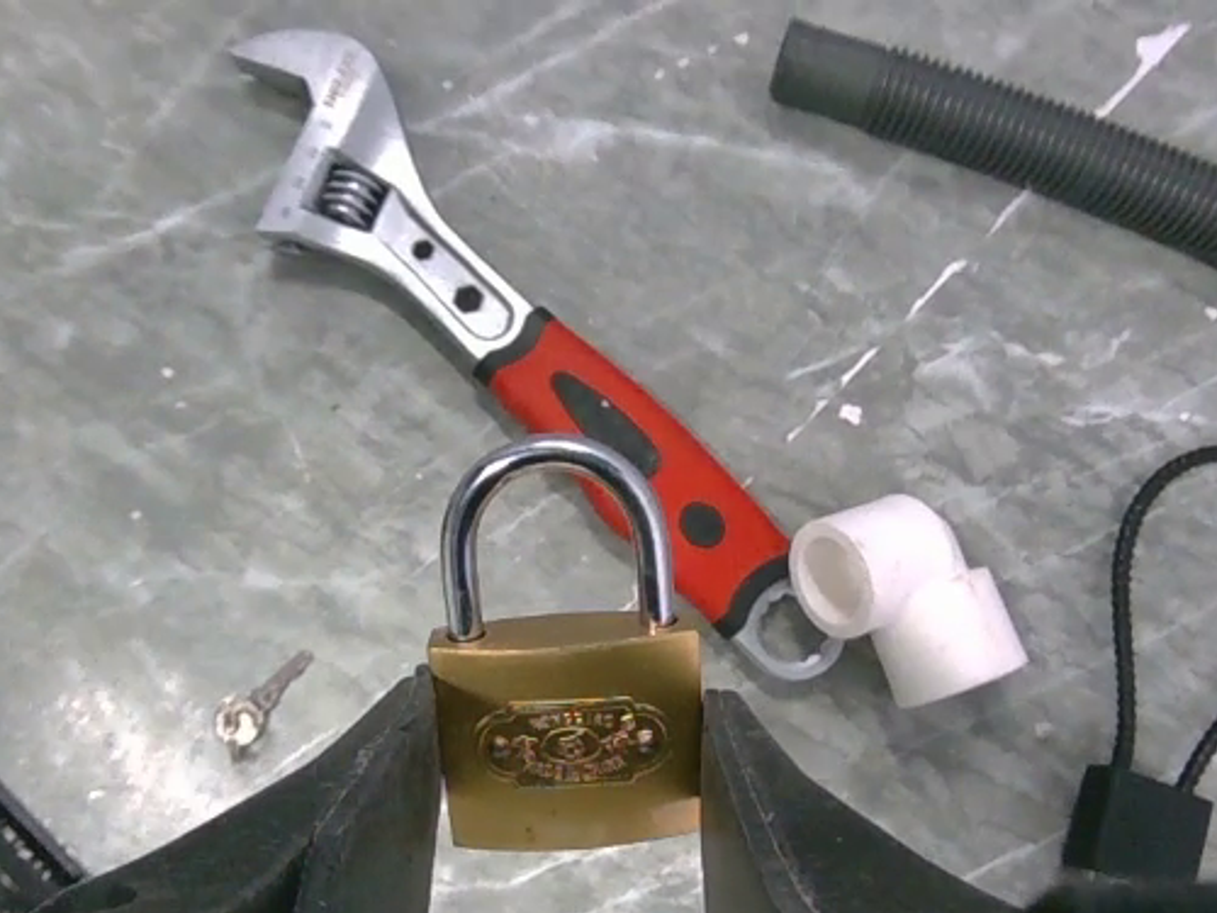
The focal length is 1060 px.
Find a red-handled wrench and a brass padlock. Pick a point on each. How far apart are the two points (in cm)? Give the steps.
Red-handled wrench: pixel (346, 208), depth ≈ 31.5 cm
Brass padlock: pixel (568, 687), depth ≈ 14.0 cm
Difference across the image ≈ 14.5 cm
Depth difference = 31.5 − 14.0 = 17.5 cm
Total distance = √(difference across the image² + depth difference²) = √(14.5² + 17.5²) = 22.7 cm
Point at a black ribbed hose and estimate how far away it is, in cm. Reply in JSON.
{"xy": [918, 103], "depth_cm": 31.7}
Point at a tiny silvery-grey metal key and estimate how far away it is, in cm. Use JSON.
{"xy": [247, 707], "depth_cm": 30.7}
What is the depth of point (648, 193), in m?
0.33
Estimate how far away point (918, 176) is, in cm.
33.5
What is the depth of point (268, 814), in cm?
9.6
